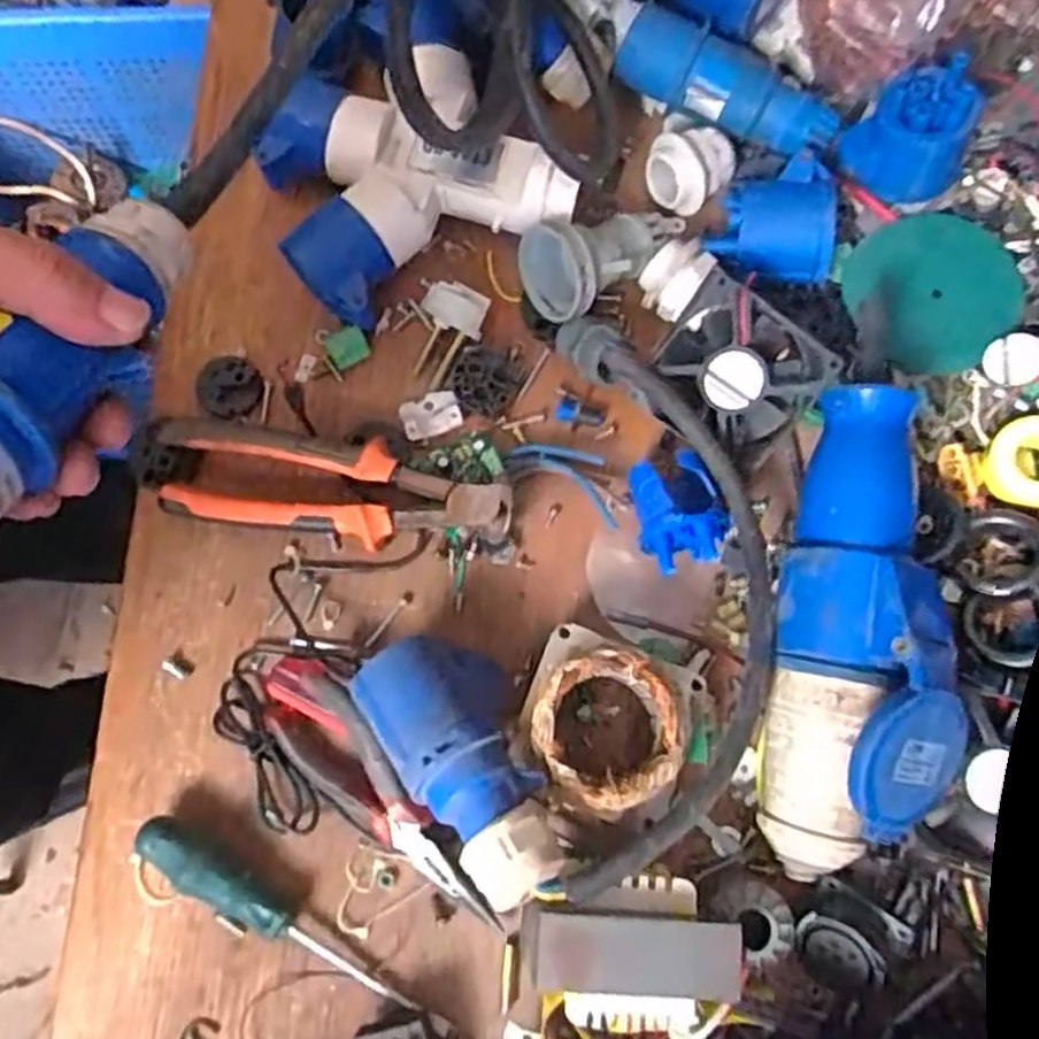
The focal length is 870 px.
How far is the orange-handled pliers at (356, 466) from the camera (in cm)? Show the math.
Edge pixels: (160, 483), (511, 528)
True size across the line of sight ≈ 19.0 cm
Apparent size = sqrt((511 - 160)^2 + (528 - 483)^2) = 354 px
Distance = focal length * true size / apparent size = 870 * 19.0 / 354 = 46.7 cm
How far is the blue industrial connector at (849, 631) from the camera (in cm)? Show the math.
Edge pixels: (846, 385), (846, 867)
True size across the line of sight ≈ 22.3 cm
Apparent size = 867 - 385 = 482 px
Distance = focal length * true size / apparent size = 870 * 22.3 / 482 = 40.3 cm
